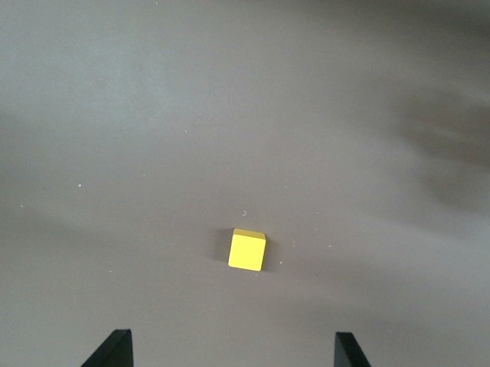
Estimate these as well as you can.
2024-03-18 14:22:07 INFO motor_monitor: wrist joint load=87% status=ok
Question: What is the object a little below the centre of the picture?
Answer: It is a small yellow block.

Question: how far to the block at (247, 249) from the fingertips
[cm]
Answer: 34.3cm.

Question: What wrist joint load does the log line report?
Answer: The log line reports a wrist joint load of 87%.

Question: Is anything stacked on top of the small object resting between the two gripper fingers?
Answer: No, nothing is on it.

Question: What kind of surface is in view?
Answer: A plain, smooth grey surface with small specks.

